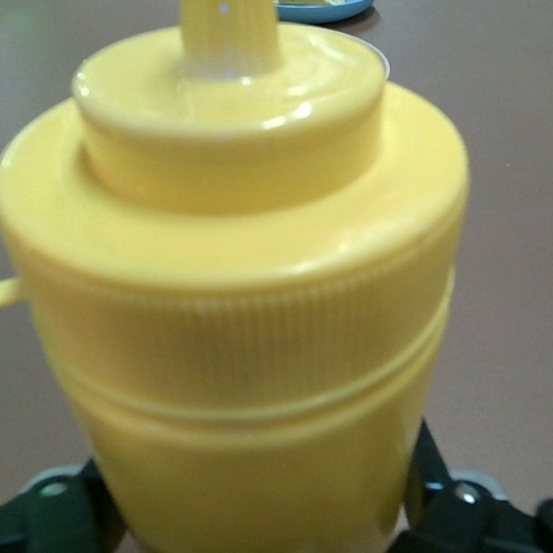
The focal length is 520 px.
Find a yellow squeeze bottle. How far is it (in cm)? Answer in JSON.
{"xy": [228, 223], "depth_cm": 7.0}
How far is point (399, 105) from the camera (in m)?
0.090
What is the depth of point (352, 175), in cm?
7.5
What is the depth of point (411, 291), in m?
0.076
